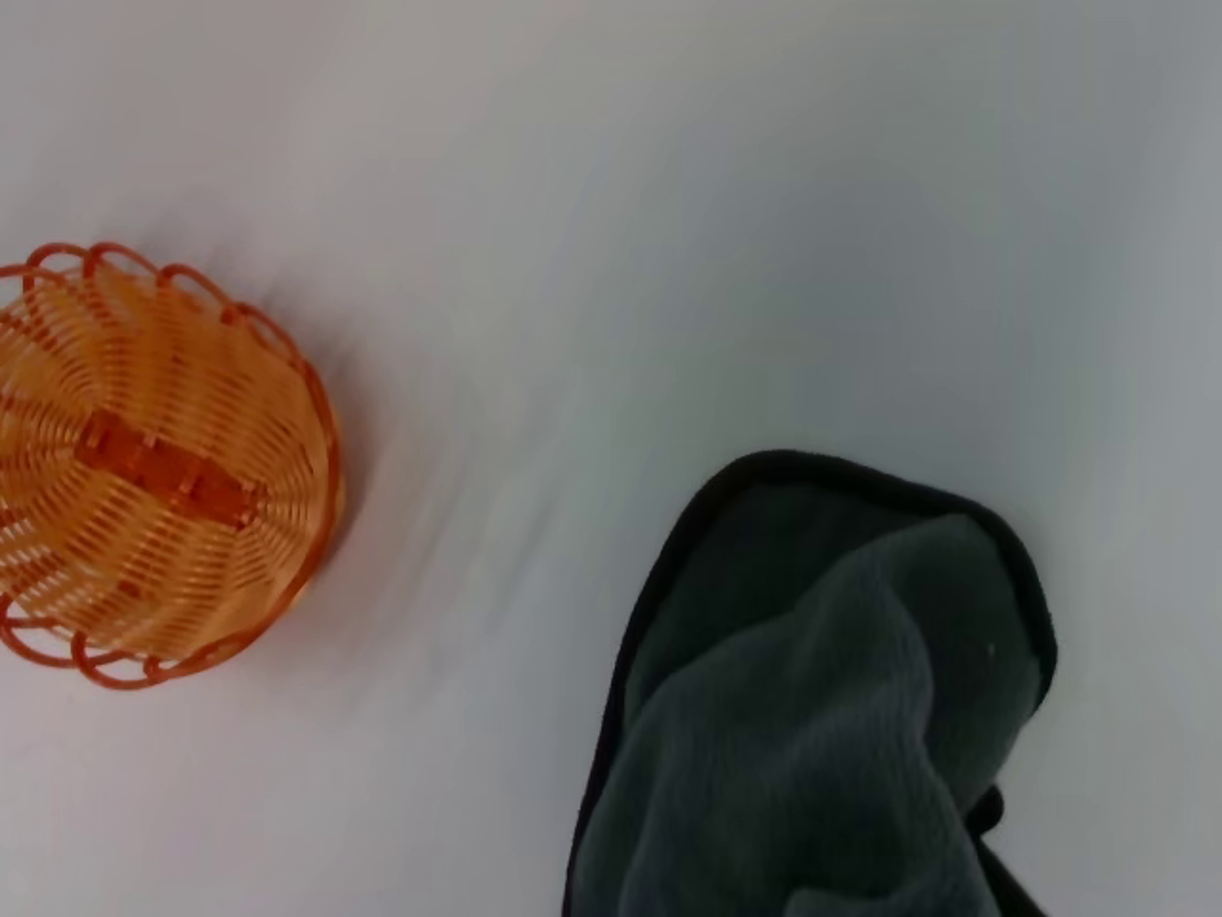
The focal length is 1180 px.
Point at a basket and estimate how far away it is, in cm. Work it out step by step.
Location: (172, 469)
Edge pixels: (171, 266), (171, 677)
Size in pixels = 677 - 266 = 411 px
Real size ≈ 12.9 cm
Distance from the camera = focal length × real size / size in pixels = 1180 × 12.9 / 411 = 37.0 cm
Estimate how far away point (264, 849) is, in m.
0.371
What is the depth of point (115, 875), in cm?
37.7
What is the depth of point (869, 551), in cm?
30.3
